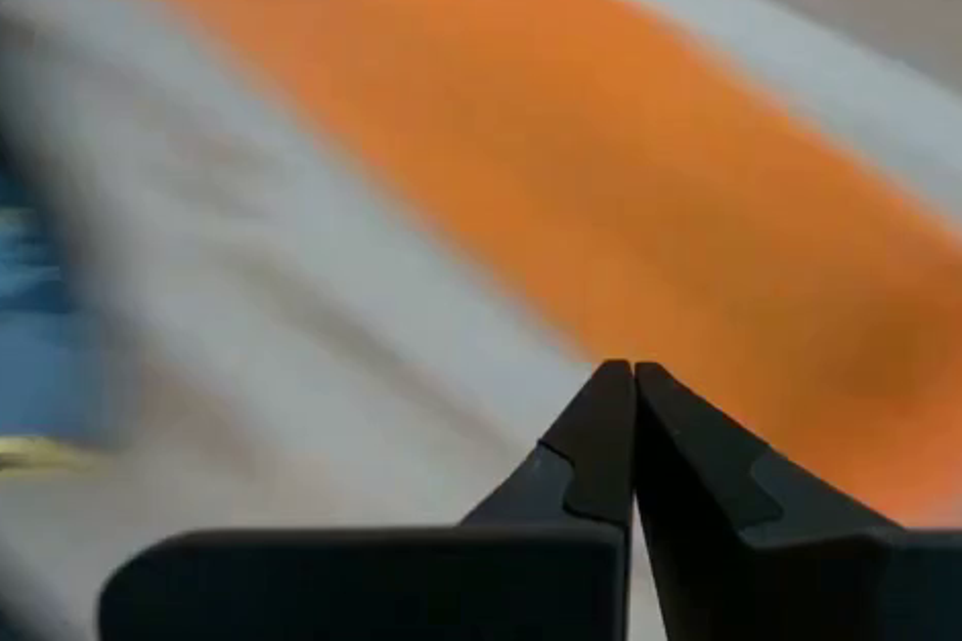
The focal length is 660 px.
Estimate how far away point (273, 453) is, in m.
0.28
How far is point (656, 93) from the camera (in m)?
0.21
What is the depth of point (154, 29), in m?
0.28
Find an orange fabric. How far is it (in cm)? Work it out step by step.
Location: (703, 242)
Edges: (495, 273), (665, 25)
Span in the image = sqrt((665 - 495)^2 + (273 - 25)^2) = 301 px
Physical span ≈ 10.0 cm
Distance = focal length * physical span / span in the image = 660 * 10.0 / 301 = 21.9 cm
